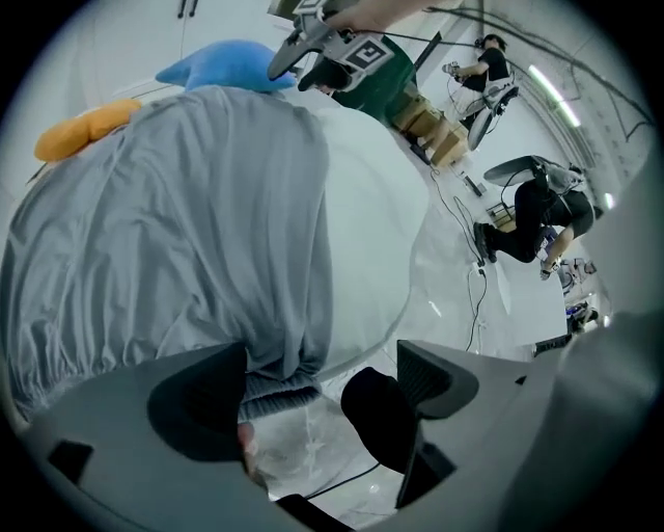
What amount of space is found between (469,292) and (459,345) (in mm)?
298

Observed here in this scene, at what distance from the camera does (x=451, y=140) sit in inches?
46.72

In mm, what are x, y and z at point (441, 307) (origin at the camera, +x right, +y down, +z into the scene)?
(421, 152, 509)

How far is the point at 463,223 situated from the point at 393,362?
1.158m

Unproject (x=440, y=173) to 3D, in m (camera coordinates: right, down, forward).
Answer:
(1.196, -1.019, 1.339)

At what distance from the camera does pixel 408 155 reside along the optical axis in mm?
1116

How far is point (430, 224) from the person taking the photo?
0.698 metres

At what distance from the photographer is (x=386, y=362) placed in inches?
14.17

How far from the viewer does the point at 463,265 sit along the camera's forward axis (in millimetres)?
688

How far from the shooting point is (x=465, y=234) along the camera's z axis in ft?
2.854

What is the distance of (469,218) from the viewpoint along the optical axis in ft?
3.528

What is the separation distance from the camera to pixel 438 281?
55.4 cm

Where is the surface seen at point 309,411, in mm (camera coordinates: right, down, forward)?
(-42, 297, 250)

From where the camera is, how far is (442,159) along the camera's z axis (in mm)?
1405
